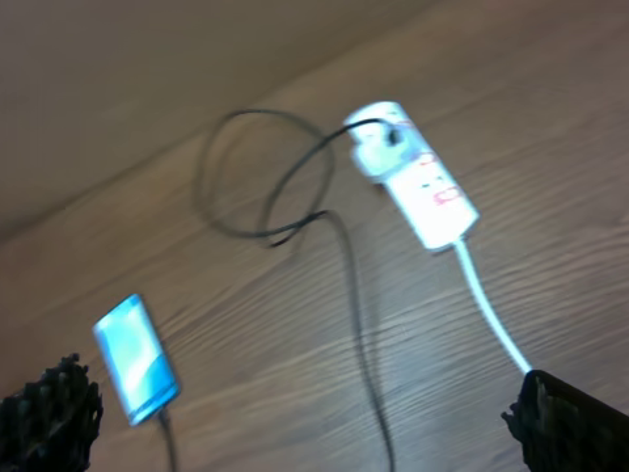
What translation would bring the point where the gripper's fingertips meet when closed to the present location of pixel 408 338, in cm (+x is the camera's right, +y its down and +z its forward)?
(10.5, 8.0, 37.9)

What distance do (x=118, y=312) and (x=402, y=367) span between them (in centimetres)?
39.7

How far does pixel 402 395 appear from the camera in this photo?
459mm

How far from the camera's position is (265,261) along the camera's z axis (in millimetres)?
556

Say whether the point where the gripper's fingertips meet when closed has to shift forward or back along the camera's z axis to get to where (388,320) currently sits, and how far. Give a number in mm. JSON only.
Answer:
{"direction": "forward", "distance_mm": 391}

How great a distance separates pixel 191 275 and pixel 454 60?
45.3cm

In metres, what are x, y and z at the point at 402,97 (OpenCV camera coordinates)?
(0.117, -0.184, 0.562)

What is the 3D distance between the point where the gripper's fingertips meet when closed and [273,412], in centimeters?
44.0

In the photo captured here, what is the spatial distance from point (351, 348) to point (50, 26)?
479 millimetres

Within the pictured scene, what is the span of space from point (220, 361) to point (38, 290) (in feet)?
1.159

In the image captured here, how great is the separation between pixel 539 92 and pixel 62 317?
72.6 cm

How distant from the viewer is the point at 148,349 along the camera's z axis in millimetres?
565

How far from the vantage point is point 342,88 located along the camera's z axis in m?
0.596

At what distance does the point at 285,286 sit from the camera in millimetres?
538

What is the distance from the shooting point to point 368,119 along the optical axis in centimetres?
53.0

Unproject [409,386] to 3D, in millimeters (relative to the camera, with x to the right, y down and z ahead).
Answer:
(103, 162, 460)

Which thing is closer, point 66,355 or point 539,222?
point 539,222

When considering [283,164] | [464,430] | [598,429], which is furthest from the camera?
[283,164]

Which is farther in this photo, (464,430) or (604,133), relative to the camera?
(604,133)

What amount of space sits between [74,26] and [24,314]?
45.2cm

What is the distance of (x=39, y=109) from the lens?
0.528 meters

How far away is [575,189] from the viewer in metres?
0.463

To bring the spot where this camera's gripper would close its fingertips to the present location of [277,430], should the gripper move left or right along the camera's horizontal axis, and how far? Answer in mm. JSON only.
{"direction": "left", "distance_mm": 43}

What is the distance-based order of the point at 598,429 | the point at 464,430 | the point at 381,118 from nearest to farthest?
the point at 598,429 → the point at 464,430 → the point at 381,118

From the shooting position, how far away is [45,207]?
0.697 metres

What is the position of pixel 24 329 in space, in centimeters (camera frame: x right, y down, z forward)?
(-45.0, 14.5, 65.4)
